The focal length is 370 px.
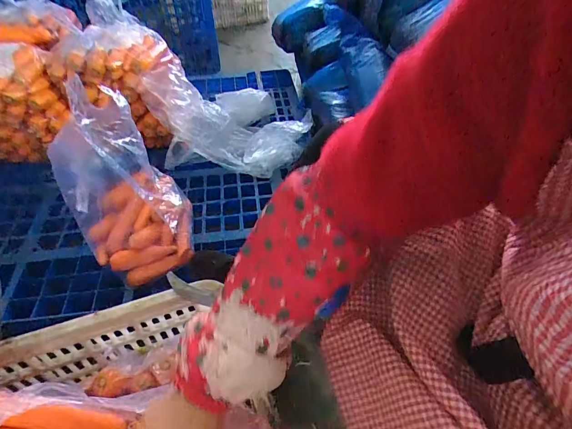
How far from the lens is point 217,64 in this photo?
1.209 m

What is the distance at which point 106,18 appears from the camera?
2.330 ft

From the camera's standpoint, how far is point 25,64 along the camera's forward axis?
0.689 meters

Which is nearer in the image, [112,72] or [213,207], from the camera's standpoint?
[112,72]

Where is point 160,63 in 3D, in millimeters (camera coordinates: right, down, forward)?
(-252, -303, 732)

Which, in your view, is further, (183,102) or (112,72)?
(183,102)

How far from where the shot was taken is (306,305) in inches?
12.81

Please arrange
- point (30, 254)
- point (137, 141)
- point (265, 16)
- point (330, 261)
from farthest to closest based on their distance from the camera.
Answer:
1. point (265, 16)
2. point (30, 254)
3. point (137, 141)
4. point (330, 261)

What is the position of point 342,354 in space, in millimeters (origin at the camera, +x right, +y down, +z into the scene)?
(60, 150, 390)

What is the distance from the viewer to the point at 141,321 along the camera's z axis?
554 millimetres

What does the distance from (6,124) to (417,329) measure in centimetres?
84.5

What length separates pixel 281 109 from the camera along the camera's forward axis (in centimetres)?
109.0

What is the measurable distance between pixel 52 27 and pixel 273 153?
1.718 ft

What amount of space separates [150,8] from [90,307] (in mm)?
734

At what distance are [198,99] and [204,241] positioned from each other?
328mm

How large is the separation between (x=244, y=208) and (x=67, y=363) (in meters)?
0.494

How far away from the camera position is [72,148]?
1.964ft

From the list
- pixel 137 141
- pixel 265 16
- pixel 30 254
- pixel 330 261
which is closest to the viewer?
pixel 330 261

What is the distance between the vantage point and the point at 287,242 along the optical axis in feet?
1.014

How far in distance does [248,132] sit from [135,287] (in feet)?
1.637

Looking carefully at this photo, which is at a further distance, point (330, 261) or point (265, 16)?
point (265, 16)

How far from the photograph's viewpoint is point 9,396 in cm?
39.1

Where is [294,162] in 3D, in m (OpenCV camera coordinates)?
(0.022, -0.138, 0.969)
